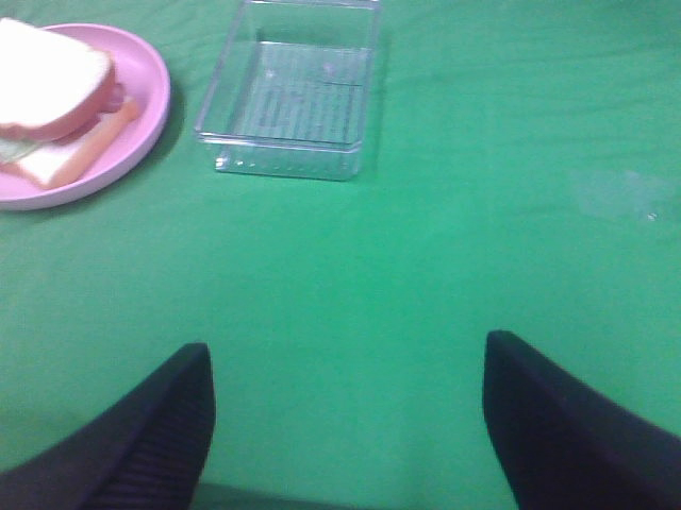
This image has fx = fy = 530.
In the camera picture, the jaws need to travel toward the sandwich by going up.
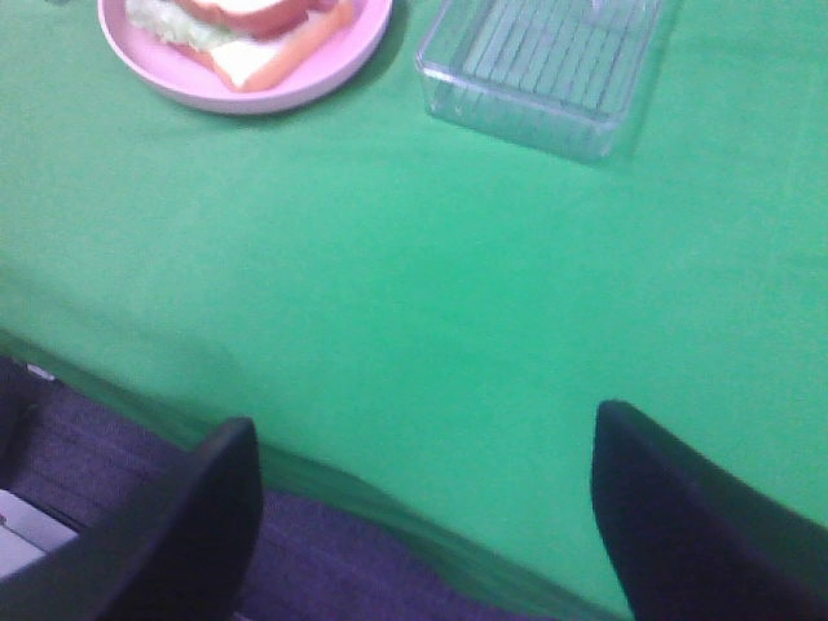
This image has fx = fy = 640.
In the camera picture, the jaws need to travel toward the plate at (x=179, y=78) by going up.
